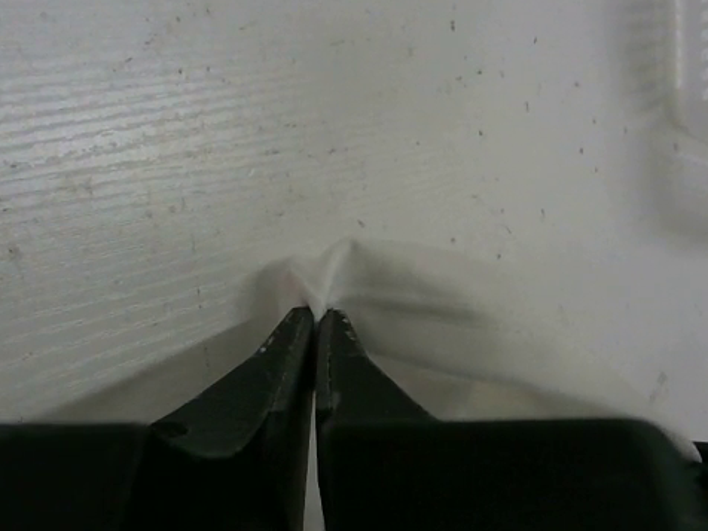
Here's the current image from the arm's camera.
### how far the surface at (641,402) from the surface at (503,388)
12.2 cm

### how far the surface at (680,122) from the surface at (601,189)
9.8 cm

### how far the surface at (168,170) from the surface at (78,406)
5.8 cm

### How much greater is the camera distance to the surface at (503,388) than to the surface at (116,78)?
9.2 cm

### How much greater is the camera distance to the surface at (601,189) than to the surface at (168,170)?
13.6 cm

